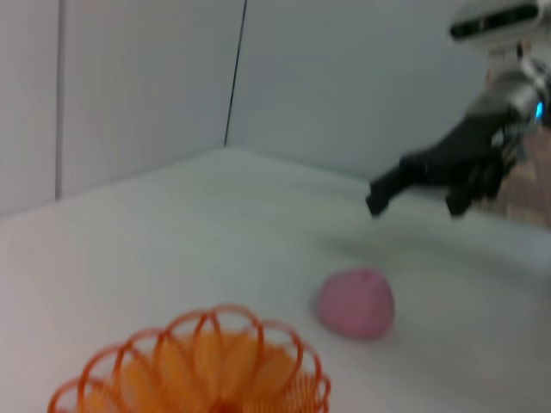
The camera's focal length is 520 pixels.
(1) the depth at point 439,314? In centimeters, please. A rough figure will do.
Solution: 52 centimeters
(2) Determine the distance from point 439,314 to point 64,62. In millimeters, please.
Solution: 473 millimeters
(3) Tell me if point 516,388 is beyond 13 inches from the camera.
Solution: yes
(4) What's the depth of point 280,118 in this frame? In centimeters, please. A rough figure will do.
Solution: 96 centimeters
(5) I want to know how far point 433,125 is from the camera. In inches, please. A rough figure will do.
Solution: 34 inches
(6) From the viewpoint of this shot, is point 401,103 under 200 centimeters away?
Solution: yes
